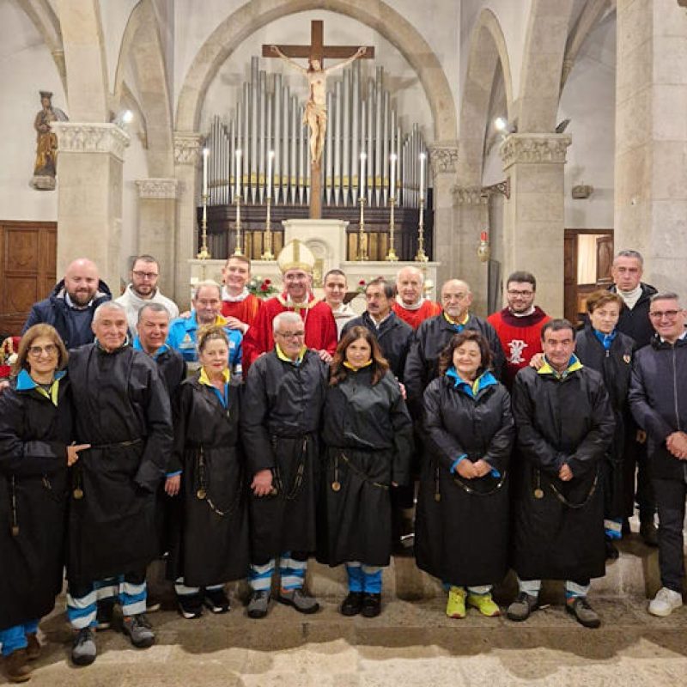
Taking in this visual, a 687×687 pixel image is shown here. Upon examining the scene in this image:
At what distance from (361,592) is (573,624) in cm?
106

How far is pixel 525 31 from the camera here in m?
9.52

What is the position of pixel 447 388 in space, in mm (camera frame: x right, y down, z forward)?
(524, 227, 3514)

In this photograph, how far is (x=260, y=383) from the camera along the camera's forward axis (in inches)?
136

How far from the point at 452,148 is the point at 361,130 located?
1786 millimetres

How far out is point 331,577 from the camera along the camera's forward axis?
3.86m

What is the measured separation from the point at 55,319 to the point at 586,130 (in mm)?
12162

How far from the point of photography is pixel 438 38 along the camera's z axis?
1352 centimetres

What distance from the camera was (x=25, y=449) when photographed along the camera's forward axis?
293 cm

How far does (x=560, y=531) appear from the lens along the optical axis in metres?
3.46

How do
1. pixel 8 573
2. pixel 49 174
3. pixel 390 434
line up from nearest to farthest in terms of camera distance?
pixel 8 573 < pixel 390 434 < pixel 49 174

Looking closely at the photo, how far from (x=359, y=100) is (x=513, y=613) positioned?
12.1 m

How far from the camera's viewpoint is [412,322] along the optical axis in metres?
4.62

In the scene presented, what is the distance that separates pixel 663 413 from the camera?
364cm

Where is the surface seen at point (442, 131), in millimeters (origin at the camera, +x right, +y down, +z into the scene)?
(1926, -4110, 13578)

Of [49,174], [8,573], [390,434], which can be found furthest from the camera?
[49,174]

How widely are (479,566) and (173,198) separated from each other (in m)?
11.3

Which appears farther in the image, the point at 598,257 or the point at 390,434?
the point at 598,257

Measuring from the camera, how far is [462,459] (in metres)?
3.36

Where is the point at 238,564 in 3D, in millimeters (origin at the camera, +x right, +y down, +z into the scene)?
(-515, 1083, 3424)

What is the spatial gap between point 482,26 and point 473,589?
10622 mm

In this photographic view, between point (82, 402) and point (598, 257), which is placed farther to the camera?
point (598, 257)

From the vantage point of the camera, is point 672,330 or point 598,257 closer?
point 672,330
